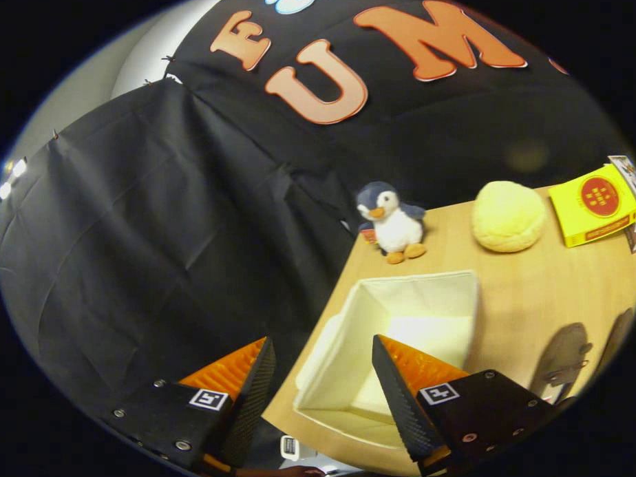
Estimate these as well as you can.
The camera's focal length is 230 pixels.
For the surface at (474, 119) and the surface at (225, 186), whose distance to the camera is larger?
The surface at (225, 186)
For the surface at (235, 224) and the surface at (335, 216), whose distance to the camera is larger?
The surface at (335, 216)
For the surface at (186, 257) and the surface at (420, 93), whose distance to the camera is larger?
The surface at (186, 257)
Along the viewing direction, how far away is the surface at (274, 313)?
~79.9cm
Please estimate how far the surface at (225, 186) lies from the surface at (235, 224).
~18.4cm
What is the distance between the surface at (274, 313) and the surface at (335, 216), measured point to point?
~54.4cm
